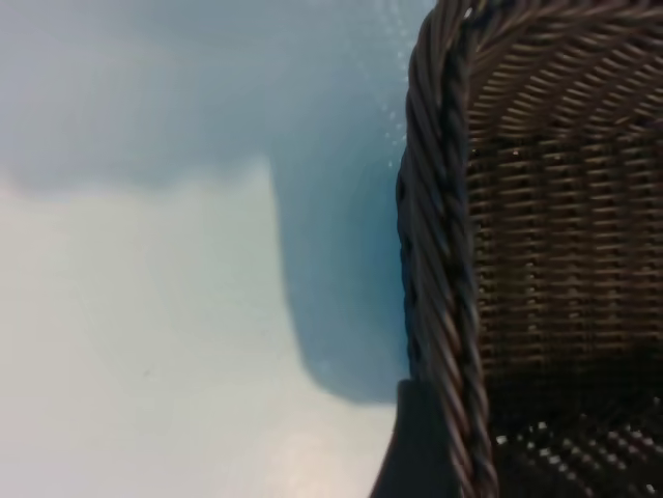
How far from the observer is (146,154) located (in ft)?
0.559

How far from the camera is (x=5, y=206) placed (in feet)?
0.528

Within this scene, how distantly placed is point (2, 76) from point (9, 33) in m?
0.013

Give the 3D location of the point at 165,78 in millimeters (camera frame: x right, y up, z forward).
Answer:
(-55, 50, 170)

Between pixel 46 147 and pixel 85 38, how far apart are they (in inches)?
1.38

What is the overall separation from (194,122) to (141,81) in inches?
0.78

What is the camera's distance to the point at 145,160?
0.171m

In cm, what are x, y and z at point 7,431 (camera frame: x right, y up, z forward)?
(-10.1, -6.0, 16.6)

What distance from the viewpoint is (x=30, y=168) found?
0.531ft

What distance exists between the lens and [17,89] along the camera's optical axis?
0.159 m

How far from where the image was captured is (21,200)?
0.531 ft

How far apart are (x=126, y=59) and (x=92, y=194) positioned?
0.141 ft

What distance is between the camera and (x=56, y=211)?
0.165 meters

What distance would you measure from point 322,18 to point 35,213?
111 millimetres

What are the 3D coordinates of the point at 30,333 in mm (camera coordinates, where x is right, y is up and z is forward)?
(-94, -30, 165)

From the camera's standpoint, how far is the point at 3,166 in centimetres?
16.0

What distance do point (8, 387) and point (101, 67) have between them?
101 millimetres

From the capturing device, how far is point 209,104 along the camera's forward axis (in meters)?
0.175
